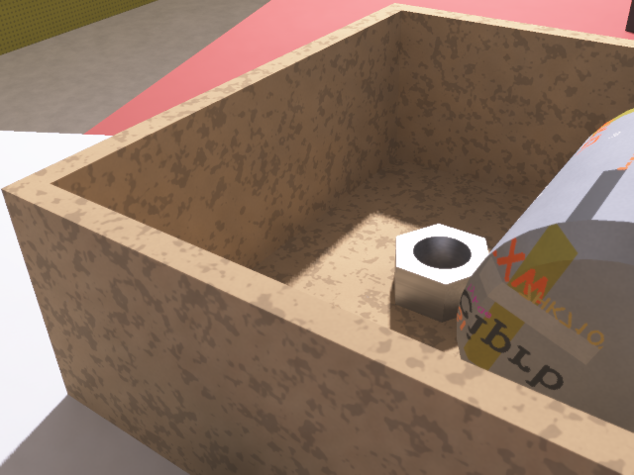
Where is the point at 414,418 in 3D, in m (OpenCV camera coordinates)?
(0.017, 0.032, 0.122)

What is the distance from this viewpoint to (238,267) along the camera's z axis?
0.14 m

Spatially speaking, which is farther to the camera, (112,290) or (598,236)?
(112,290)

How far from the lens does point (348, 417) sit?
0.440ft

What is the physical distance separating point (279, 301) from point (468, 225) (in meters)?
0.17

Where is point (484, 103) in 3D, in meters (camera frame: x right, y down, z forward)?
(0.073, -0.058, 0.298)

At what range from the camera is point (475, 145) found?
311 mm

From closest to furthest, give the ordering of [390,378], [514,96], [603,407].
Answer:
1. [390,378]
2. [603,407]
3. [514,96]

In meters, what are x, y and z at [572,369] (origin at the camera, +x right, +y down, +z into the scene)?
(0.058, 0.030, 0.156)

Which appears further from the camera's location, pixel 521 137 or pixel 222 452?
pixel 521 137

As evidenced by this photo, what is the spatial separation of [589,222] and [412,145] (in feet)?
0.63

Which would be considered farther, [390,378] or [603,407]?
[603,407]

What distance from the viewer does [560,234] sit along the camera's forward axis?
0.15m

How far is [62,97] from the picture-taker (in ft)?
9.45

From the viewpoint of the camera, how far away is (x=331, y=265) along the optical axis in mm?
267

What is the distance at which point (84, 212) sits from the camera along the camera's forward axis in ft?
0.55

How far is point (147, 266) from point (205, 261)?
0.047 feet

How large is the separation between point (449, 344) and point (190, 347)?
10.2cm

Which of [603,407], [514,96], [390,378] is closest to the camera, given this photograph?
[390,378]

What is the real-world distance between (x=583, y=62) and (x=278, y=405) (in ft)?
0.63

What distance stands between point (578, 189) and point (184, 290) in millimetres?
93

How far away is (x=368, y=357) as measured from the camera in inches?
4.80

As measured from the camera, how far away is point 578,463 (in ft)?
0.34
